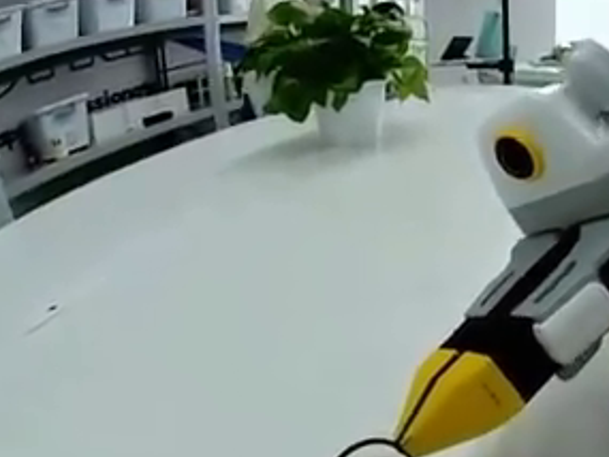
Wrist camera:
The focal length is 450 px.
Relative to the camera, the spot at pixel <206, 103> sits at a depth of 286.6 cm.
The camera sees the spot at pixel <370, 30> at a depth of 81.6 cm.
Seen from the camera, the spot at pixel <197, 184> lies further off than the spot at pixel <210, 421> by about 53.8 cm.
